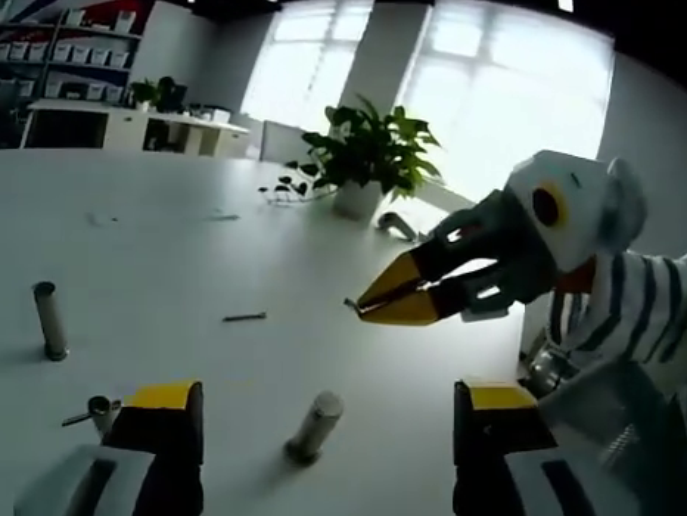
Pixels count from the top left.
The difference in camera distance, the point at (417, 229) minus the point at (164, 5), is -1.98 m.
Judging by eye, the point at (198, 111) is 3.09 m from the camera.
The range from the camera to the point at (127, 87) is 3.35 m.
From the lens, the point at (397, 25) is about 2.34 m away.
